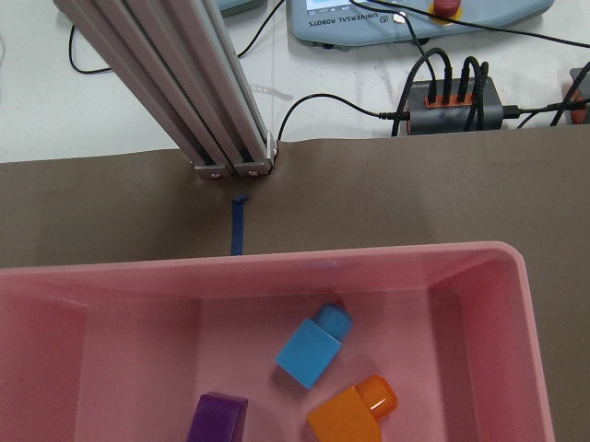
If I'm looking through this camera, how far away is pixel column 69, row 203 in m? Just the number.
0.393
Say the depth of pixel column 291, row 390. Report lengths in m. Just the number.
0.320
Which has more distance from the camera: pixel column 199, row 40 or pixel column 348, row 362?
pixel column 348, row 362
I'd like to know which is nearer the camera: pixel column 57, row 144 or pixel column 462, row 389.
pixel column 462, row 389
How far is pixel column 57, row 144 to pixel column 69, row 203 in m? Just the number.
0.199
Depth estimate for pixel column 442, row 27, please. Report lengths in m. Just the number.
0.478
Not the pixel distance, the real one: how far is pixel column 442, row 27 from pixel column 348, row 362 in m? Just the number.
0.381
